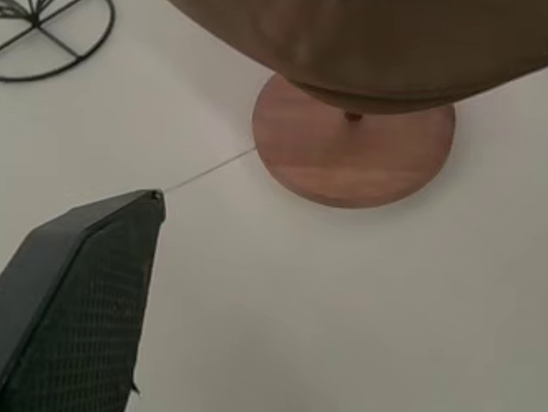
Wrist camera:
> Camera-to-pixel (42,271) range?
73mm
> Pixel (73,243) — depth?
76mm
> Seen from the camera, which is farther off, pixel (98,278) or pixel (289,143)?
pixel (289,143)
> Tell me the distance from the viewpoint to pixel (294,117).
453mm
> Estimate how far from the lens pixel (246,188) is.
436mm
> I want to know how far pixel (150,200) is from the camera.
98mm
